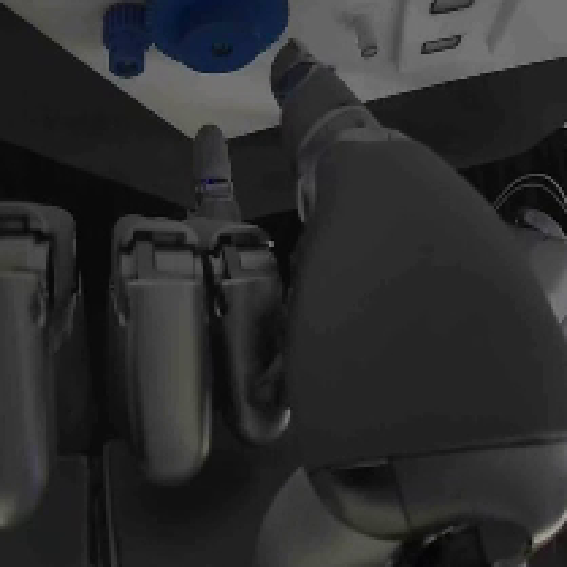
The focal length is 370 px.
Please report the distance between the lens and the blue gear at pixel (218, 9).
11.7 centimeters.

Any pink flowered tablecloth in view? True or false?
False.

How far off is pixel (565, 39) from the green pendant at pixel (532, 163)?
No green pendant in view.

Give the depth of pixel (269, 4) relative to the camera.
12.3 centimeters.

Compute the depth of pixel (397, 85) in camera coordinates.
23.9 centimeters.

